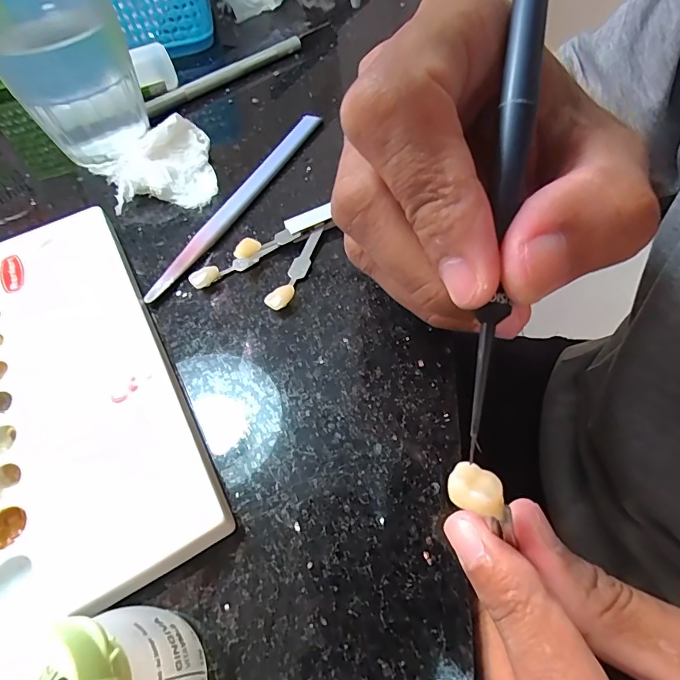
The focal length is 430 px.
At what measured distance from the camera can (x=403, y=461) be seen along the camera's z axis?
0.410ft

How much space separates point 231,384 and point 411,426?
61 millimetres

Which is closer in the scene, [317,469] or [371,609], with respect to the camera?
[371,609]

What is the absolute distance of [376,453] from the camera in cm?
12.7

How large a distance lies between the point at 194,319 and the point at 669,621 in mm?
162

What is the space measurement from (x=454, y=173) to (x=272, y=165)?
14.9 centimetres

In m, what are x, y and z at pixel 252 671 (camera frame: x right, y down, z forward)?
(-0.020, 0.076, 0.100)

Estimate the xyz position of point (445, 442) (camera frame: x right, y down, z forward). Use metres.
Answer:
(0.031, 0.030, 0.127)

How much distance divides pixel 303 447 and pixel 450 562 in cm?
5.0

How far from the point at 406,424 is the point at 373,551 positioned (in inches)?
1.45

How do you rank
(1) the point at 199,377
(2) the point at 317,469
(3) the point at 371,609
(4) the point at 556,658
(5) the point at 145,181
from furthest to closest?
(5) the point at 145,181 > (1) the point at 199,377 > (2) the point at 317,469 > (3) the point at 371,609 > (4) the point at 556,658

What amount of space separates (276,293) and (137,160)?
0.346ft

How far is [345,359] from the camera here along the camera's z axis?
0.481 ft

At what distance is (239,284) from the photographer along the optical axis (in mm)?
171

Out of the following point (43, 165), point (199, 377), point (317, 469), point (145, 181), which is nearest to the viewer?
point (317, 469)

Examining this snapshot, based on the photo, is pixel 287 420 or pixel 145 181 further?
pixel 145 181

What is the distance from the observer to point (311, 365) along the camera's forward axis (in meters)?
0.147

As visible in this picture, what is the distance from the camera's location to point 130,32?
0.948 ft

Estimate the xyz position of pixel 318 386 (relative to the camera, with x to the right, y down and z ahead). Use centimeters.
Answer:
(-0.7, 1.5, 14.2)

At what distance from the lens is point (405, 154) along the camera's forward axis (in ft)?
0.275

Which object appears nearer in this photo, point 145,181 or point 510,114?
point 510,114

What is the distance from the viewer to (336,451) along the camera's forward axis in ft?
0.422

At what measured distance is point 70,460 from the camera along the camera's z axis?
0.124 metres
